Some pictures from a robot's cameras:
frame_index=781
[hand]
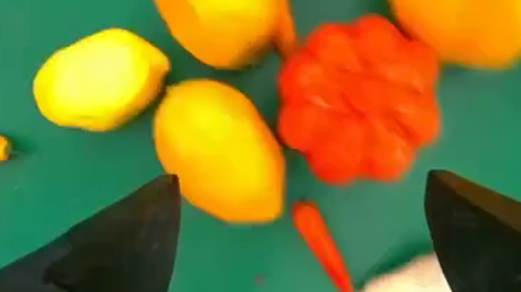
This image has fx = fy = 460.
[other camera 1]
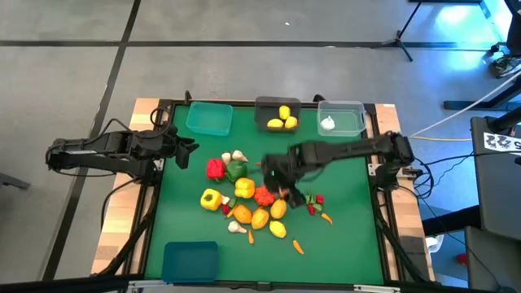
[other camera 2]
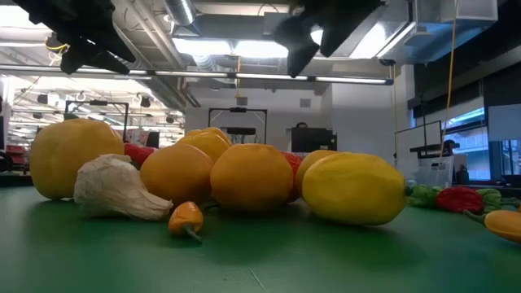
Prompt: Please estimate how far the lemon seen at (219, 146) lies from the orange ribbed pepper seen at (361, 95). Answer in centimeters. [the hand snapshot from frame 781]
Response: Roughly 6.9cm.

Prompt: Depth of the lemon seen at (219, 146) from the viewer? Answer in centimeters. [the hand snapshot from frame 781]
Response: Around 21.6cm.

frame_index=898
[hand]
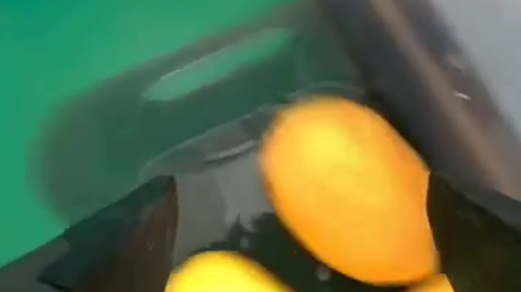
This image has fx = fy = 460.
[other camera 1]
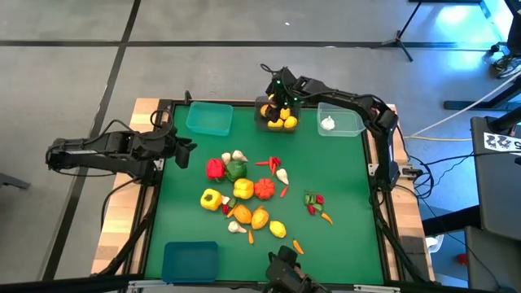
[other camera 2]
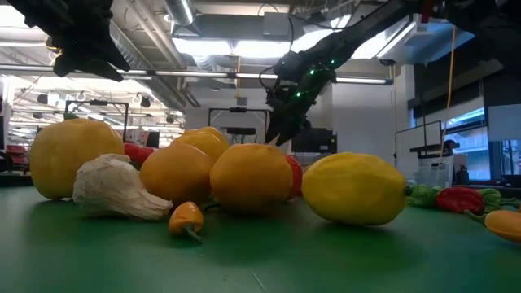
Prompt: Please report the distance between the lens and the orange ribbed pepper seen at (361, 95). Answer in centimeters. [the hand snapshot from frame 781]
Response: Estimated at 21.0cm.

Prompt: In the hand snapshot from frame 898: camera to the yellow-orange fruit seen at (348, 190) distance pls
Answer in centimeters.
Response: It's about 18.2cm away.

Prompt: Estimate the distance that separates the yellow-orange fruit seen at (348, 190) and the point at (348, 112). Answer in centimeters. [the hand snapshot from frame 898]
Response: It comes to 3.1cm.

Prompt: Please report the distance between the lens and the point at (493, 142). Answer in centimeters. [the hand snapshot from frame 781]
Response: 26.4cm or so.

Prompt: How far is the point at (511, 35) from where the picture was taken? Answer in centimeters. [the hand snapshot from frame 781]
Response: Somewhere near 19.8cm.

